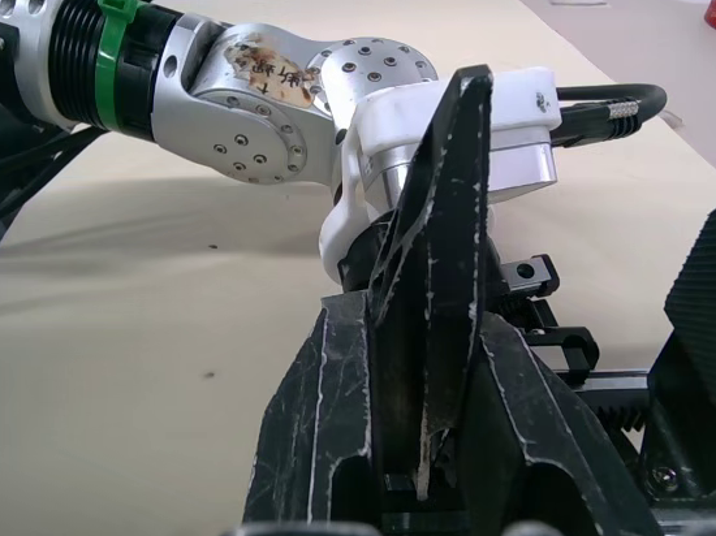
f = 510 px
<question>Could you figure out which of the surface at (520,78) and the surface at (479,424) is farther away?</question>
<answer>the surface at (520,78)</answer>
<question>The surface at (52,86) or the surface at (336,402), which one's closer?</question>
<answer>the surface at (336,402)</answer>
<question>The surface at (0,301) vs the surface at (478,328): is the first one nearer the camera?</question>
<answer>no</answer>
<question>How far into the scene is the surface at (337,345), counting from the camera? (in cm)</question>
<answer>about 7.4 cm</answer>
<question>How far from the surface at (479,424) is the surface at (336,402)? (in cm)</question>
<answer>about 2.1 cm</answer>
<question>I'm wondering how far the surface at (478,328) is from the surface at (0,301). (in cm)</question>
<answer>about 24.3 cm</answer>
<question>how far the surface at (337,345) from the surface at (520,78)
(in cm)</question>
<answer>about 8.0 cm</answer>
